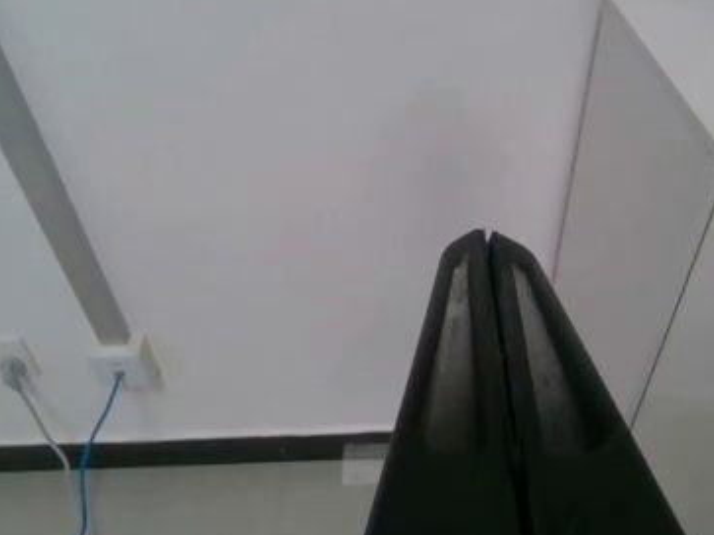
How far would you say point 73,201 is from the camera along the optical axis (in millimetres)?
803

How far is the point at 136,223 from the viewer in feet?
2.698

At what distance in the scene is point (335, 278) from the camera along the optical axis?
0.873 meters

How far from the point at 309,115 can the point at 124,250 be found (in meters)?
0.313

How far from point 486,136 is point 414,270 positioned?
217 mm

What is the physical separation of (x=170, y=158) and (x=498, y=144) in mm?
369

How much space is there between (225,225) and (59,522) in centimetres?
66.1

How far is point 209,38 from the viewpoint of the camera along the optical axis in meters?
0.662

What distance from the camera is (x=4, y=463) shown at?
1186mm

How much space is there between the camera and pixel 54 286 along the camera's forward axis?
2.945 feet

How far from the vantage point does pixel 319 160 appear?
75.0cm

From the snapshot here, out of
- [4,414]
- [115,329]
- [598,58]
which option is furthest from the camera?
[4,414]

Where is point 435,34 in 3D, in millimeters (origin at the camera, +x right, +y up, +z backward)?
(80, 233, -646)

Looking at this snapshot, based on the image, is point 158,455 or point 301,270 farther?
point 158,455

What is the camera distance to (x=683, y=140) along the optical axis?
43.0cm

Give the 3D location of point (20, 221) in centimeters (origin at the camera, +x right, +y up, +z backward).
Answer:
(-40.0, 5.5, -82.8)

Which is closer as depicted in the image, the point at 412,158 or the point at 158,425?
the point at 412,158

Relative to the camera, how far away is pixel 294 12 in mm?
640

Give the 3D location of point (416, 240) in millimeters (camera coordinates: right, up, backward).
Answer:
(76, 34, -822)

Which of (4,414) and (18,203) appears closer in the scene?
(18,203)

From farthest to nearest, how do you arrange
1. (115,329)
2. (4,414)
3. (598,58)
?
(4,414) > (115,329) > (598,58)

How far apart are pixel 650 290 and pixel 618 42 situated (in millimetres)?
229

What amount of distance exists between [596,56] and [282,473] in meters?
0.860
